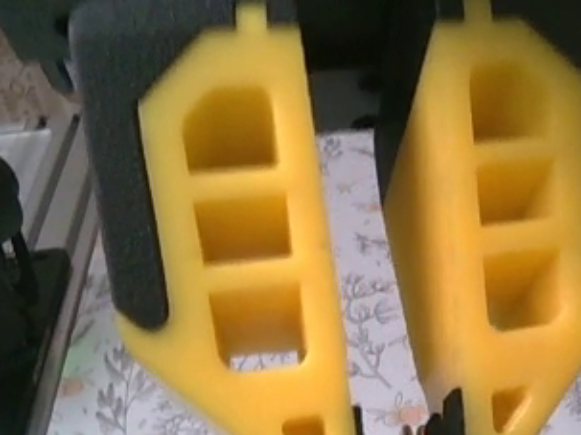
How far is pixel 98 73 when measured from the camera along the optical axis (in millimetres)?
91

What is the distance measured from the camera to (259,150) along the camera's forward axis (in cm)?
10.0

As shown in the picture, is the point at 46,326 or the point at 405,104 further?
the point at 46,326

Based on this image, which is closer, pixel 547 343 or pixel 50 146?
pixel 547 343

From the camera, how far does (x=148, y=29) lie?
9.1cm

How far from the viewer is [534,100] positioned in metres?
0.095

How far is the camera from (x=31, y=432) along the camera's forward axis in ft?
1.397

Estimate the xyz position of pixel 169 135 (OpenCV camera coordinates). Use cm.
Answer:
(-1.4, -0.9, 9.1)

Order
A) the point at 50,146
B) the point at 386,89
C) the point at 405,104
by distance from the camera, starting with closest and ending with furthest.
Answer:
the point at 405,104 < the point at 386,89 < the point at 50,146

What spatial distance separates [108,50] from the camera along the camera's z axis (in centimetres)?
9.1

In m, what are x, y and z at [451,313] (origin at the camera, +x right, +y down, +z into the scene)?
(0.020, 0.012, 0.093)

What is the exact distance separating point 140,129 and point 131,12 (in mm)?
14

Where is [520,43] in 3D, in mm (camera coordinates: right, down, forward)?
(29, -22, 93)

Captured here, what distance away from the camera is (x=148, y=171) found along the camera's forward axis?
0.297ft

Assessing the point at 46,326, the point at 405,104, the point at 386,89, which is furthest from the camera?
the point at 46,326

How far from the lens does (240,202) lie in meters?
0.091

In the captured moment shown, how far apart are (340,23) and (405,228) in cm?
3.6

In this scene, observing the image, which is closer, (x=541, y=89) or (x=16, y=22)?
(x=541, y=89)

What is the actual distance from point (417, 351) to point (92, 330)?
0.397 meters

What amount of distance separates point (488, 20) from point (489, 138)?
0.056 feet

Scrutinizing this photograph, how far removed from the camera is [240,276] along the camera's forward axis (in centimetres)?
9.0

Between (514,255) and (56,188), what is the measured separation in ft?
1.893
